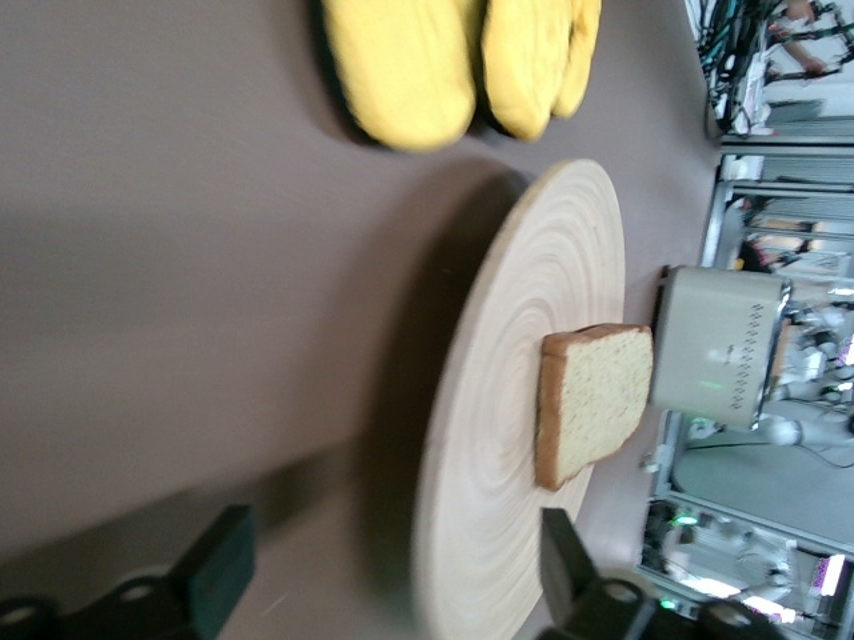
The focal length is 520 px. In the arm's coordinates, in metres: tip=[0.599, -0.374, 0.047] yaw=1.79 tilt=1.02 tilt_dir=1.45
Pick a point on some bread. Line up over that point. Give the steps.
Bread: at (597, 367)
Spot straight below the gripper: (286, 468)
Gap right in the picture ≈ 0.223 m
Gap up in the picture ≈ -0.039 m (measured parallel to the ground, though from here the point appears above the landing spot)
Picture right, in the arm's axes = (cos(yaw), sin(yaw)) = (cos(1.79), sin(1.79)) = (-0.217, 0.976)
Picture up, in the arm's axes = (-sin(yaw), cos(yaw)) = (-0.976, -0.217)
Move = gap right × picture right + gap up × picture up = 0.223 × (-0.217, 0.976) + (-0.039) × (-0.976, -0.217) = (-0.010, 0.226) m
Target = tip + move = (0.599, -0.374) + (-0.010, 0.226) = (0.589, -0.148) m
Distance to move = √((-0.010)² + 0.226²) = 0.226 m
Already lined up (within 0.02 m)? 0.226 ≥ 0.02, so no
